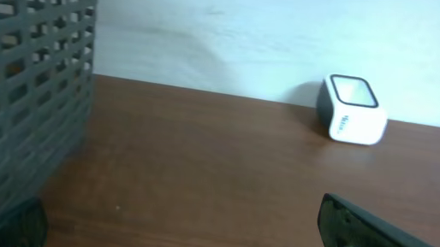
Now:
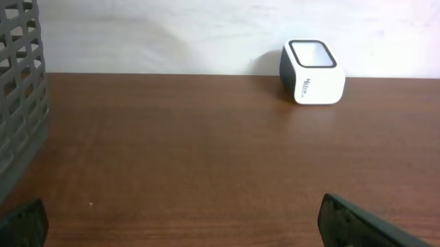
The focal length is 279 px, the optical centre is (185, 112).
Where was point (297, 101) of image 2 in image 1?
[332, 136]
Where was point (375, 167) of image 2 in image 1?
[411, 219]
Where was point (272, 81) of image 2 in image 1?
[307, 112]
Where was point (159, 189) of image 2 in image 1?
[184, 204]
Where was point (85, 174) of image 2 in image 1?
[114, 177]
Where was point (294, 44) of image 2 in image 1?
[336, 79]
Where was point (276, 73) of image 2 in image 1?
[313, 105]
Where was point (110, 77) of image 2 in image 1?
[147, 86]
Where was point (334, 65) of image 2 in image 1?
[375, 105]
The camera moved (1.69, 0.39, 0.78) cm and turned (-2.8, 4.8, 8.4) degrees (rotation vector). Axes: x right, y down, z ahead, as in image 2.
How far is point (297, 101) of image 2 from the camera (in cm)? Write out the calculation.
In image 1: (332, 136)
Lens distortion: small
Without the rotation = (332, 136) rotated by (2.8, -4.8, -8.4) degrees = (304, 103)
Disparity in x = 304 - 297 = 7 px, too small to triangulate
Depth ~ 50.8 cm
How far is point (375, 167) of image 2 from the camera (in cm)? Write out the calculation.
In image 1: (411, 219)
Lens distortion: small
Without the rotation = (411, 219) rotated by (2.8, -4.8, -8.4) degrees = (383, 168)
Disparity in x = 383 - 375 = 8 px, too small to triangulate
Depth ~ 36.9 cm
